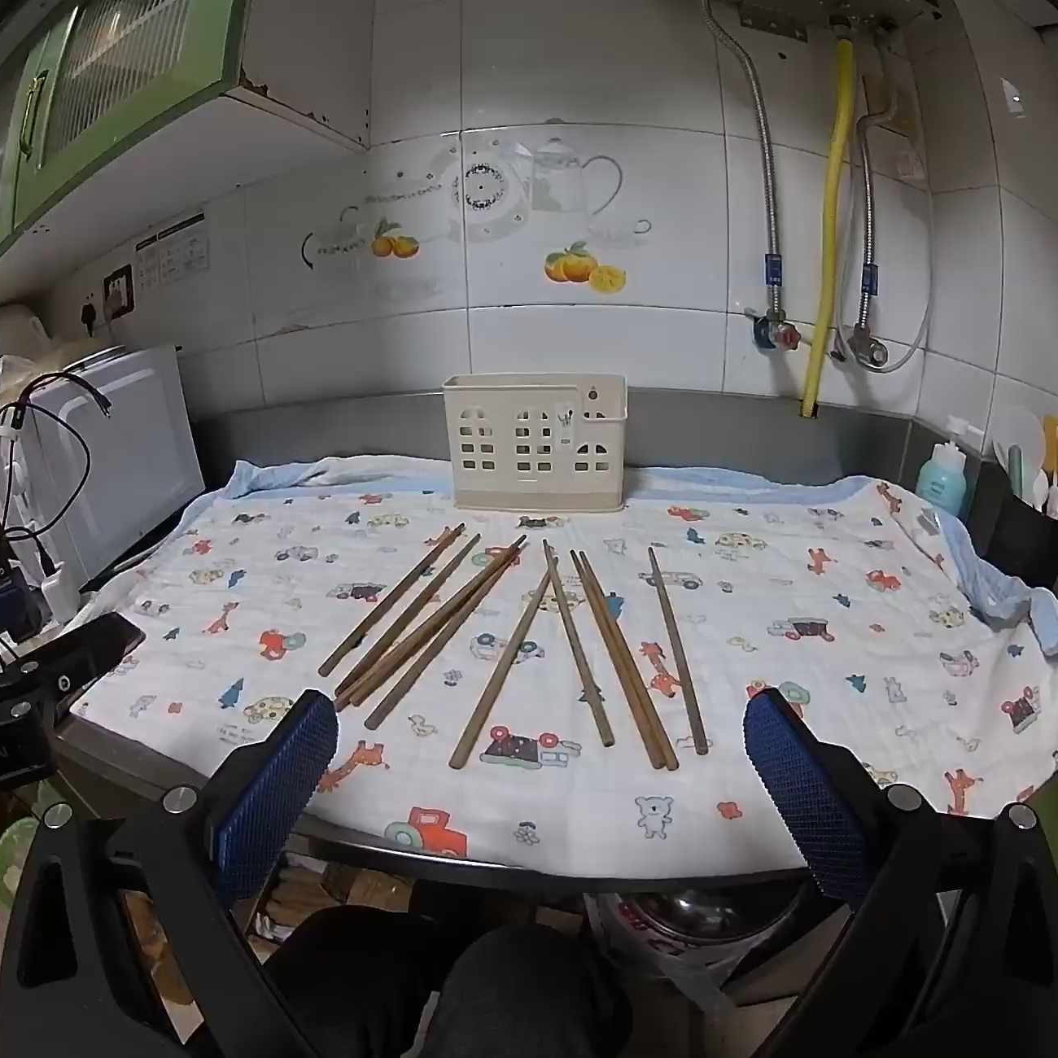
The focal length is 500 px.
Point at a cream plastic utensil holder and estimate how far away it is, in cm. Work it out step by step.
Pixel: (535, 442)
Opposite edges: (451, 443), (624, 443)
Size in pixels = 624 - 451 = 173 px
Actual size ≈ 18.8 cm
Depth = focal length · actual size / size in pixels = 500 · 18.8 / 173 = 54.3 cm
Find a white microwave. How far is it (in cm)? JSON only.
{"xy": [146, 475], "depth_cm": 52.4}
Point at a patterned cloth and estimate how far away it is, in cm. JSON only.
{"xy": [828, 596], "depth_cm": 39.5}
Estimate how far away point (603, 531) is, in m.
0.513
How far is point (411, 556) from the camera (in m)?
0.481
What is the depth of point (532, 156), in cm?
47.5
